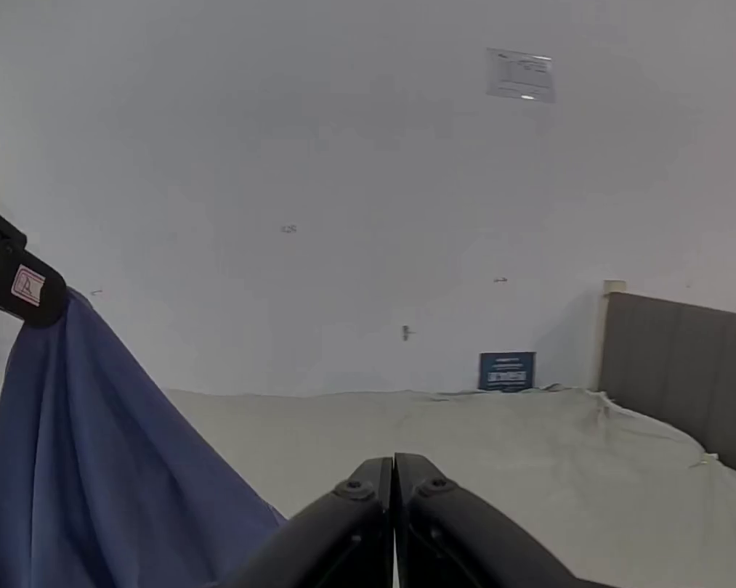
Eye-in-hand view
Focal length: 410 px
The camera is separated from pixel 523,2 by 106 centimeters.
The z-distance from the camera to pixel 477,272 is 116 centimeters.
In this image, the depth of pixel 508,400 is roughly 103 centimeters.
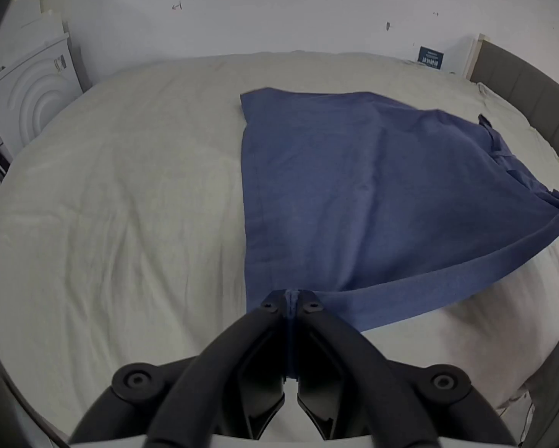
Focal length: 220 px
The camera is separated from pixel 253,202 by 25 centimeters.
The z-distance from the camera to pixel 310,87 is 45 centimeters.
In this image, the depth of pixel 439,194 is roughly 24 centimeters.
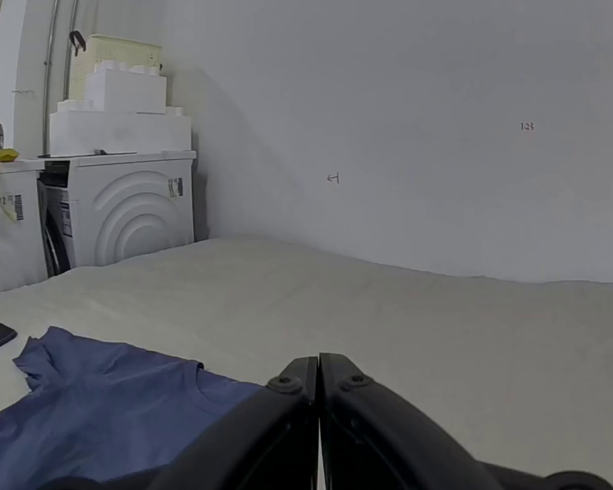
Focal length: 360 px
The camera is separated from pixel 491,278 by 100 centimeters.
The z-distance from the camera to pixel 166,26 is 153 centimeters.
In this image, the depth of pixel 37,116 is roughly 144 centimeters.
